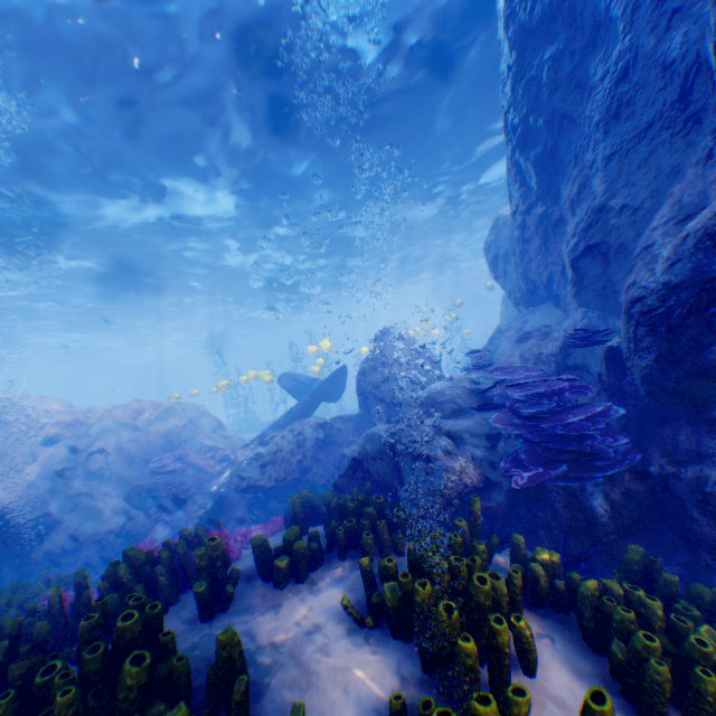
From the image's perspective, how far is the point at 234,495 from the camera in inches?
441

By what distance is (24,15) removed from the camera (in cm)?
777

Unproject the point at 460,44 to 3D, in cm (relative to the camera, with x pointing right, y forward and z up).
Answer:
(298, 1043, 914)

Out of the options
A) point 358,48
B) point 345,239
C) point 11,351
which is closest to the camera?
point 358,48

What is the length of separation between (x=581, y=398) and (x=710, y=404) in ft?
8.09

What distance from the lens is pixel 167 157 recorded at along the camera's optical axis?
512 inches

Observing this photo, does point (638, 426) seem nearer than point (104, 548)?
Yes

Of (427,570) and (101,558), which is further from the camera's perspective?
(101,558)

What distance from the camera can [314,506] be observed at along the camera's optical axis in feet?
21.3

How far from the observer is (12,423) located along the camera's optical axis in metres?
14.4

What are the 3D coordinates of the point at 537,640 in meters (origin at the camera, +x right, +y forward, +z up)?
(1.50, 3.00, -2.37)

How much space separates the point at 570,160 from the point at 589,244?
1988 millimetres

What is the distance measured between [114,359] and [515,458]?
6860cm

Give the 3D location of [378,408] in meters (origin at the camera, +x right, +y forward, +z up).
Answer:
(0.64, 11.06, -1.57)

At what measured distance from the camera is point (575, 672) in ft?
8.89

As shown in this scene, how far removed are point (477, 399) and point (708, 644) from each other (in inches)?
233

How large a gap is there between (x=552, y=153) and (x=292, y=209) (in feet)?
45.1

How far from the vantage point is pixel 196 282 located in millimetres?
27484

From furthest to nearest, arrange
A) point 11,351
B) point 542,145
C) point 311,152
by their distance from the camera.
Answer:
point 11,351 > point 311,152 > point 542,145

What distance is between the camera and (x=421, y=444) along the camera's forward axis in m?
6.00

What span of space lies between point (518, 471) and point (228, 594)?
12.1 ft

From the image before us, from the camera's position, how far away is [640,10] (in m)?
5.04

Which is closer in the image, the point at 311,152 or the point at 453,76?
the point at 453,76
